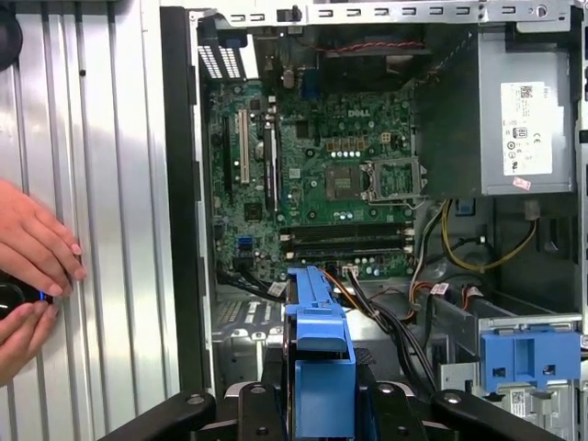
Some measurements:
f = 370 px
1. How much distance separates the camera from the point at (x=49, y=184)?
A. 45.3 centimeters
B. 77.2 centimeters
A
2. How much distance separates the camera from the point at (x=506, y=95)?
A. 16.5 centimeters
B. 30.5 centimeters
B
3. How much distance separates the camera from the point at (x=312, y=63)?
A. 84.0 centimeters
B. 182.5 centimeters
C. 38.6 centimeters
C
